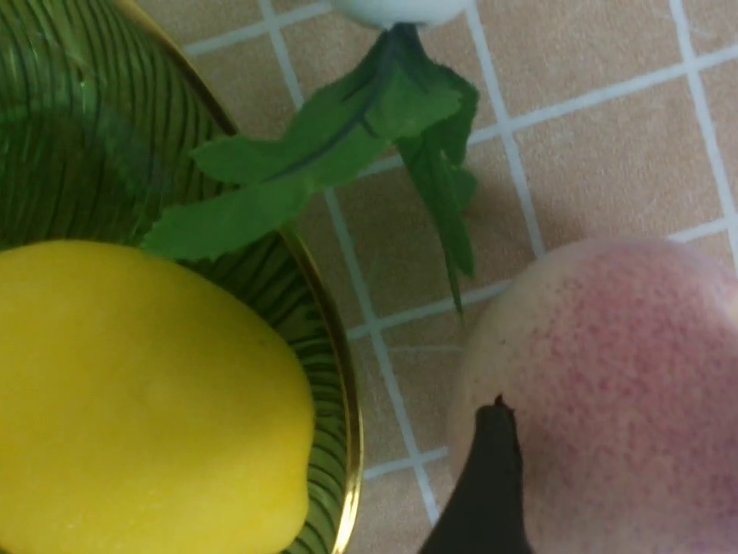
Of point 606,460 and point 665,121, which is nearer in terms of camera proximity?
point 606,460

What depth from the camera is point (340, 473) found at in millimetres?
154

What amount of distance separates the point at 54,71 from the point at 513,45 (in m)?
0.113

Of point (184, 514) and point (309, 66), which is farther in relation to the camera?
point (309, 66)

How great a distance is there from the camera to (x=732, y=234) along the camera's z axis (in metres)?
0.174

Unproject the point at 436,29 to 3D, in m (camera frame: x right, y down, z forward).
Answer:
(0.017, -0.061, 0.174)

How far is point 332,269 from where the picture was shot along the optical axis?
0.186 meters

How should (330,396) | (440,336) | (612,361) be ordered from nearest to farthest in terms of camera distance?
1. (612,361)
2. (330,396)
3. (440,336)

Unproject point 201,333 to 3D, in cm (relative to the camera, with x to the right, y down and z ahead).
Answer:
(-3.4, 1.1, 14.4)

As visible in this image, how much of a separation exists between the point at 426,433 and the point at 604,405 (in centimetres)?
9.3

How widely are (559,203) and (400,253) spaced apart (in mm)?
43

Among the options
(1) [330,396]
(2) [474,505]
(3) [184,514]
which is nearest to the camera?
(2) [474,505]

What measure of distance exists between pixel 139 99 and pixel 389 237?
0.224 feet

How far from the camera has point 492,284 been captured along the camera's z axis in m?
0.182

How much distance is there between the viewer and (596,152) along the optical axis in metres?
0.174

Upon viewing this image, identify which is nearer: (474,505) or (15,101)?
(474,505)

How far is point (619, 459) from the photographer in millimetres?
100

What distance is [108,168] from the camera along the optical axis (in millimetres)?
184

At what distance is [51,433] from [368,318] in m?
0.082

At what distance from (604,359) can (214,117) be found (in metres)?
0.094

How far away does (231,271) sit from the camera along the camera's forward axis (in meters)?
0.169

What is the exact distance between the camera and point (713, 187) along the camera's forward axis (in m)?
0.172

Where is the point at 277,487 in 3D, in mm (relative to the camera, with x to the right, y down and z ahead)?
(-19, 44, 146)
